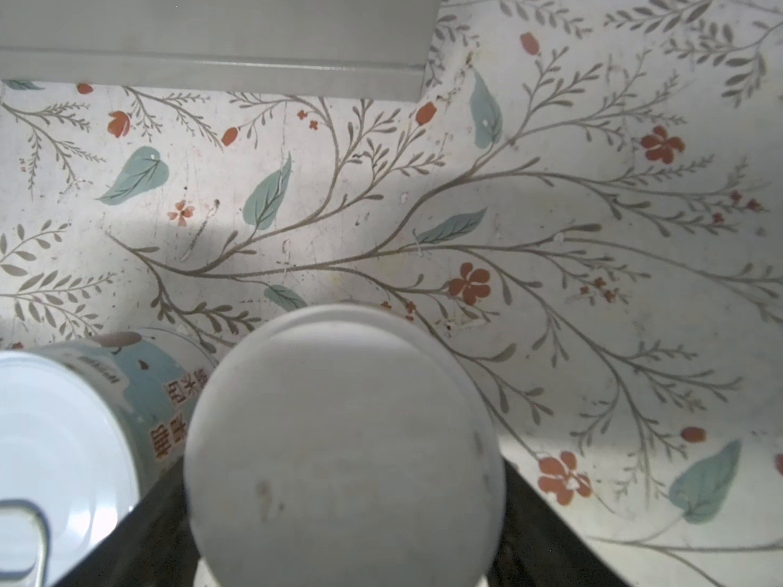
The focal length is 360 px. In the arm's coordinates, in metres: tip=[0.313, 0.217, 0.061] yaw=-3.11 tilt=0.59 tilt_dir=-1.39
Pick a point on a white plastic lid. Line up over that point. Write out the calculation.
White plastic lid: at (367, 497)
Where the gripper would land: (340, 466)
Error right in the picture ≈ 0.008 m
Error up in the picture ≈ 0.005 m (as if seen from straight overhead; perspective puts the point's pixel below the landing spot)
Picture right, in the arm's axes = (cos(yaw), sin(yaw)) = (cos(-3.11), sin(-3.11)) = (-1.000, -0.032)
Picture up, in the arm's axes = (-sin(yaw), cos(yaw)) = (0.032, -1.000)
Move = error right × picture right + error up × picture up = 0.008 × (-1.000, -0.032) + 0.005 × (0.032, -1.000) = (-0.008, -0.005) m
New position = tip + move = (0.313, 0.217) + (-0.008, -0.005) = (0.305, 0.212) m
Length of the move = √((-0.008)² + (-0.005)²) = 0.009 m
Lined up before the move (within 0.02 m)? 0.009 < 0.02, so yes
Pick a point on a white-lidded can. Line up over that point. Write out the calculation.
White-lidded can: at (54, 428)
Where the gripper would land: (340, 466)
Error right in the picture ≈ -0.073 m
Error up in the picture ≈ 0.010 m
Picture right, in the arm's axes = (cos(yaw), sin(yaw)) = (cos(-3.11), sin(-3.11)) = (-1.000, -0.032)
Picture up, in the arm's axes = (-sin(yaw), cos(yaw)) = (0.032, -1.000)
Move = error right × picture right + error up × picture up = -0.073 × (-1.000, -0.032) + 0.010 × (0.032, -1.000) = (0.073, -0.008) m
New position = tip + move = (0.313, 0.217) + (0.073, -0.008) = (0.386, 0.209) m
Length of the move = √(0.073² + (-0.008)²) = 0.073 m
Lined up before the move (within 0.02 m)? 0.073 ≥ 0.02, so no
